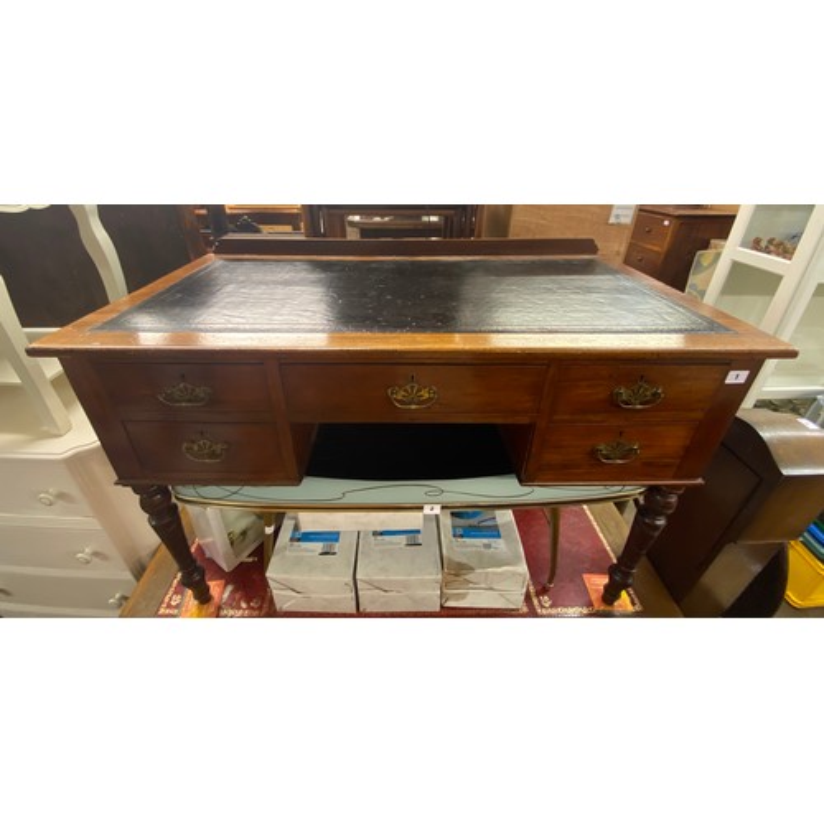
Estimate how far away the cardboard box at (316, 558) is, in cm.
105.8
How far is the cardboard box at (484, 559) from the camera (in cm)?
108.9
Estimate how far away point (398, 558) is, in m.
1.07
